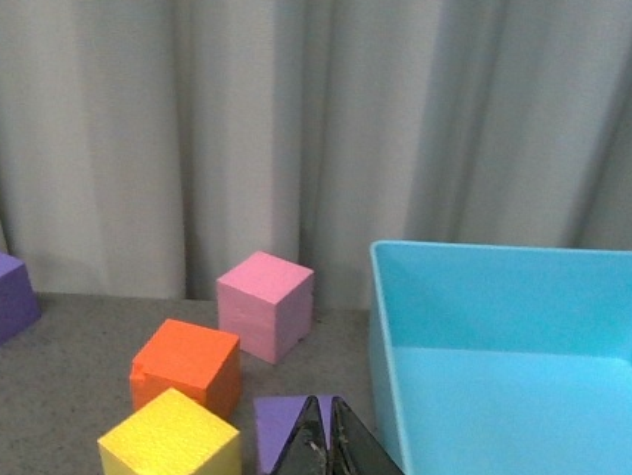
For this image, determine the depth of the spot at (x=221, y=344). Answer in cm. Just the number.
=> 40.3
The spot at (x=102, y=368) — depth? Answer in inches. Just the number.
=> 18.3
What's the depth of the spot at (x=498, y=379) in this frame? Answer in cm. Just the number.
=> 48.4
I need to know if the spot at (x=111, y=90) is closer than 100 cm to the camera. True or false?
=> true
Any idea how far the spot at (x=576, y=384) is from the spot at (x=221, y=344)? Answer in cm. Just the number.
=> 29.1
